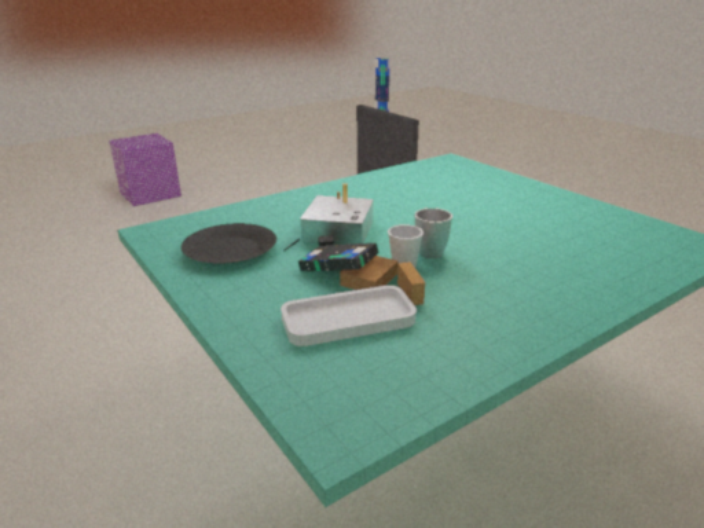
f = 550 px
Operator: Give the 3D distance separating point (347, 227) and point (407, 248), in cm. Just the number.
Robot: 17.9
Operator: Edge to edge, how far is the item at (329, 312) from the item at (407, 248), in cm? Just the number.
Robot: 10.3
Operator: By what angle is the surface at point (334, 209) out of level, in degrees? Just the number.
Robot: 0
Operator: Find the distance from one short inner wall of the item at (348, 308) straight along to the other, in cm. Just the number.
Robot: 21.1
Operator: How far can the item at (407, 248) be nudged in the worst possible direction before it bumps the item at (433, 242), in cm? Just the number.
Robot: 0.9
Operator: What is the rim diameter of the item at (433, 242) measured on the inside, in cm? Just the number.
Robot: 7.4
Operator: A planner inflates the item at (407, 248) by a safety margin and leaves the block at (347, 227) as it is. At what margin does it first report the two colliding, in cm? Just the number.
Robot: 9.1
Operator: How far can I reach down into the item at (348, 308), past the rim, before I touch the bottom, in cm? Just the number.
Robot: 1.4
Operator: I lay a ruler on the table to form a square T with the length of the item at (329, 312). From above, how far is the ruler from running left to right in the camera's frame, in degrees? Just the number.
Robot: 73
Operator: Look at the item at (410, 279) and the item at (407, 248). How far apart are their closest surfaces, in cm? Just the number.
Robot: 4.5
